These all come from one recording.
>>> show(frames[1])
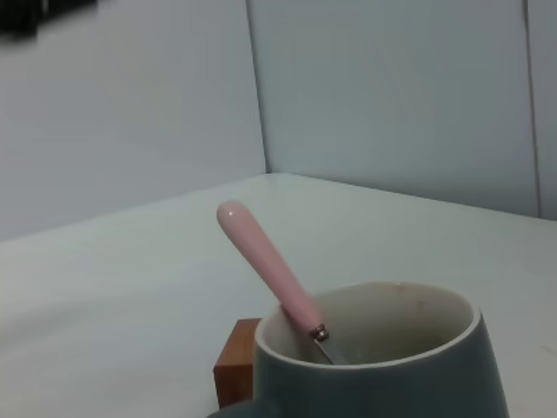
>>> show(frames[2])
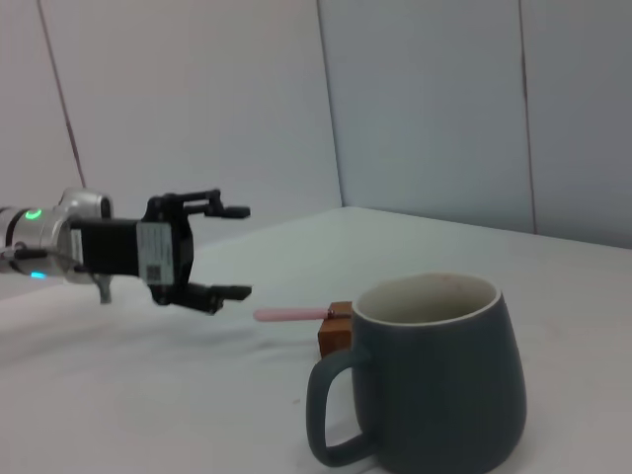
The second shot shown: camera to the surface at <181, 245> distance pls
49.3 cm
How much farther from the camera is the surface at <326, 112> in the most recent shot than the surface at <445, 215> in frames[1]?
24.2 cm
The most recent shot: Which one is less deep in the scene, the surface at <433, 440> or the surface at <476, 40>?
The surface at <433, 440>
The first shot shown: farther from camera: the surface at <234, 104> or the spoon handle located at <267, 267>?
The surface at <234, 104>
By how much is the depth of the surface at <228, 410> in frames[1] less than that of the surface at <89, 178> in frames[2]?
53.7 cm
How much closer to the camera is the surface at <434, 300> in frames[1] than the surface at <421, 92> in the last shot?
50.7 cm
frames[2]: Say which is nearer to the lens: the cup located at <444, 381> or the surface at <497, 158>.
The cup located at <444, 381>
